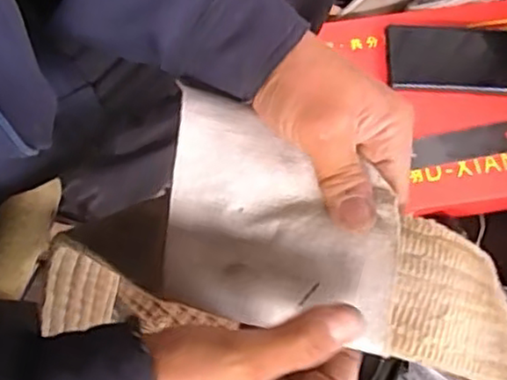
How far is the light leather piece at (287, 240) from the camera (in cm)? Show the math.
Opposite edges: (169, 195), (399, 247)
Actual size ≈ 12.4 cm
Size in the image = √((399 - 169)² + (247 - 195)²) = 236 px
Focal length ≈ 670 px
Distance = focal length × actual size / size in the image = 670 × 12.4 / 236 = 35.2 cm
